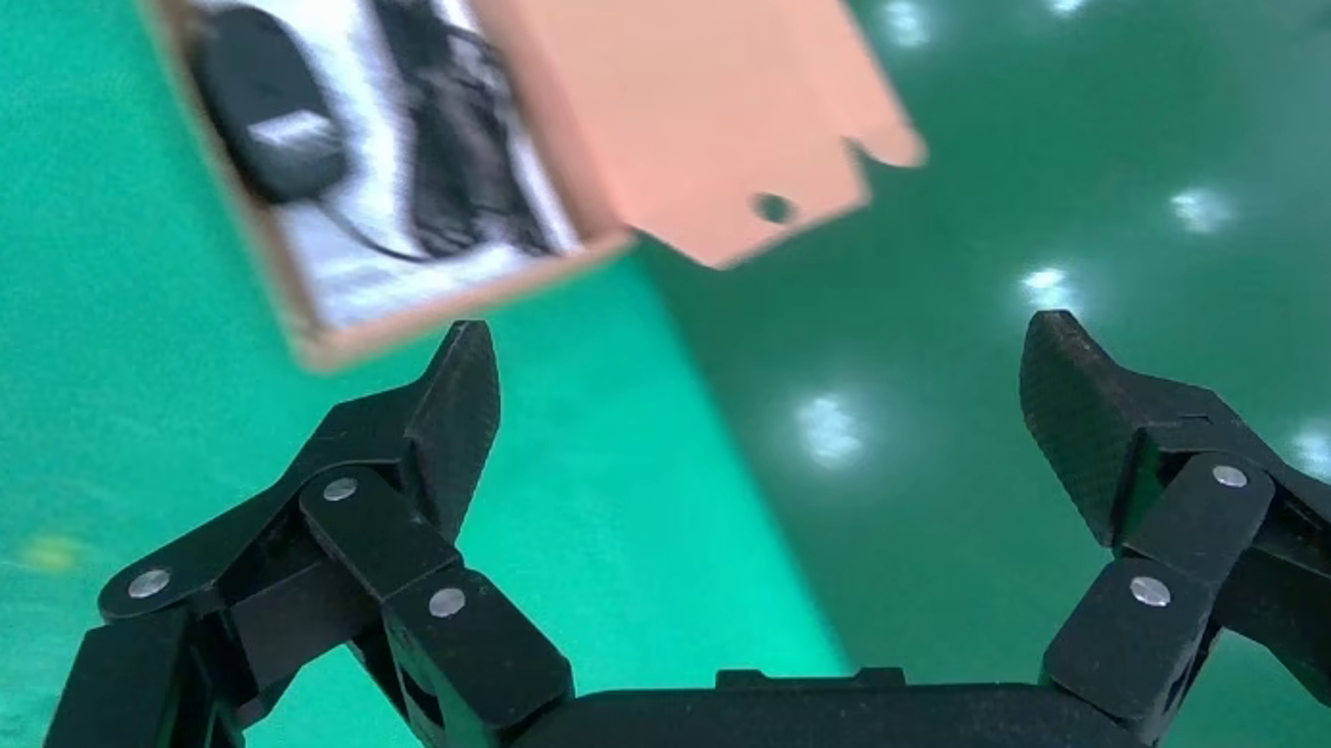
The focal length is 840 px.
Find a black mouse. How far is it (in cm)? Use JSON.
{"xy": [279, 125], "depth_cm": 42.8}
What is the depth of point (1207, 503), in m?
0.093
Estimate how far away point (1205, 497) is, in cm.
9.4
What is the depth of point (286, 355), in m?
0.420
